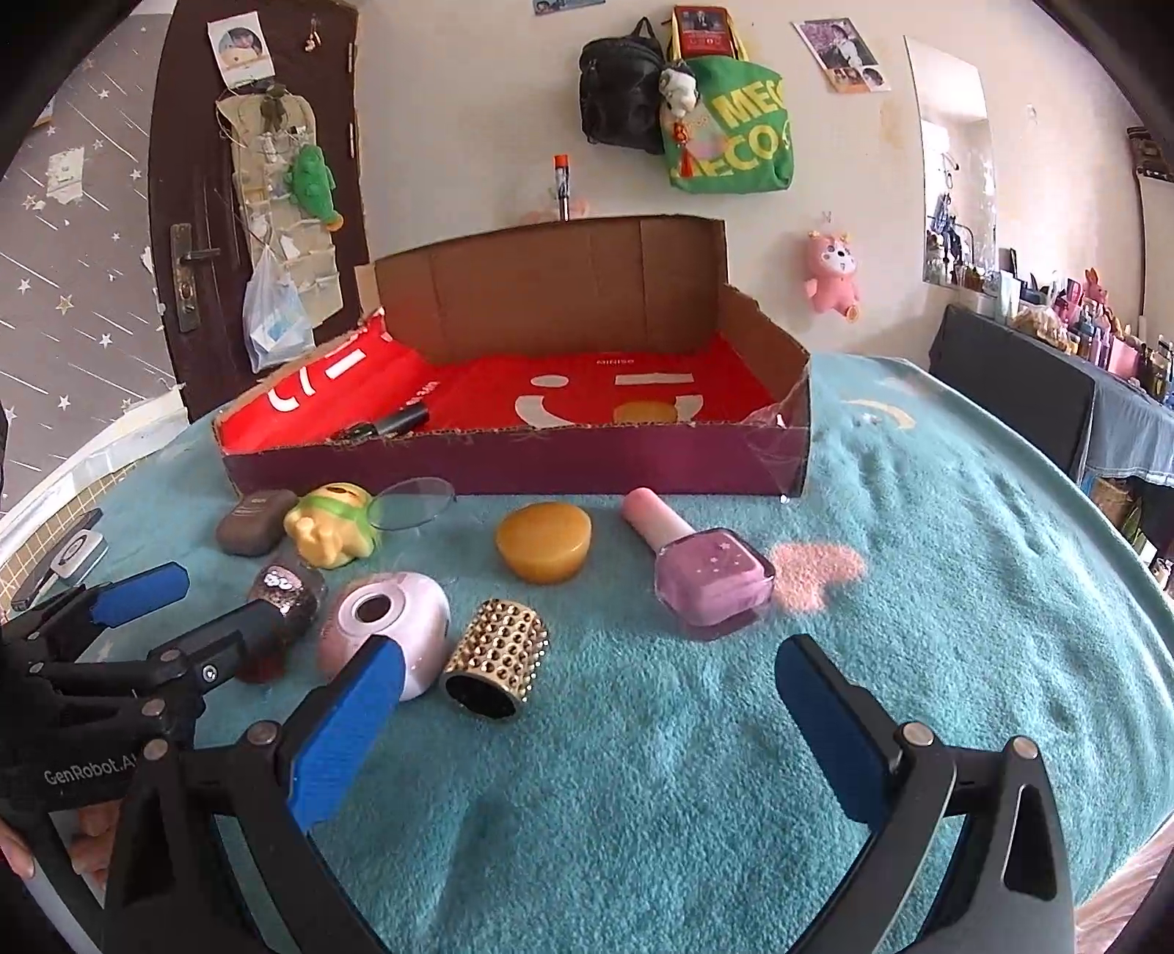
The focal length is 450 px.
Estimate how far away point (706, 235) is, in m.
0.346
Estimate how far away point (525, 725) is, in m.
0.120
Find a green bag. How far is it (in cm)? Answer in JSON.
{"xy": [731, 144], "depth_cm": 75.0}
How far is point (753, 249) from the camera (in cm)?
102.3
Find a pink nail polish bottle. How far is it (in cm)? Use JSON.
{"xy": [711, 577], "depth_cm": 14.3}
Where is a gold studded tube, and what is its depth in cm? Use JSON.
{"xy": [491, 674], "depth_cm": 11.1}
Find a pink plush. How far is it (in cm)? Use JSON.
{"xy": [829, 256], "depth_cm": 90.9}
